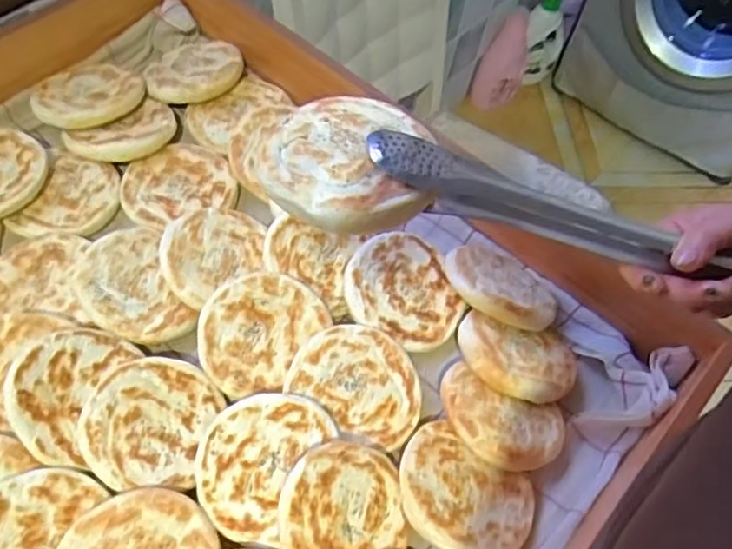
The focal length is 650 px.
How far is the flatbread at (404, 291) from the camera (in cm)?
65.6
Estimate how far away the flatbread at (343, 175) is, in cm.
42.9
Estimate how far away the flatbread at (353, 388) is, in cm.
60.5
